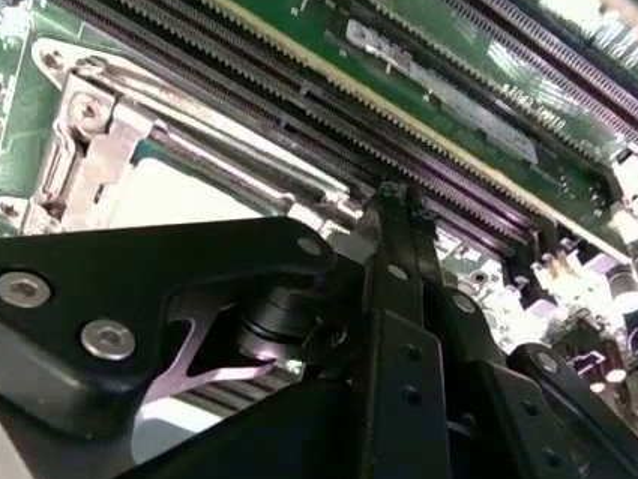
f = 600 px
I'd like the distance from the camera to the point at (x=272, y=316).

Somewhere near 106 millimetres.

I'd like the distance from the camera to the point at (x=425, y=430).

Somewhere near 74 millimetres.

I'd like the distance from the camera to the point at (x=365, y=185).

Somewhere near 155 millimetres.

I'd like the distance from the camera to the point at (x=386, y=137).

Somewhere near 143 millimetres.

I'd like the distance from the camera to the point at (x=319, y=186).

Somewhere near 158 millimetres.

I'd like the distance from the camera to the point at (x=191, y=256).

Somewhere near 95 millimetres.

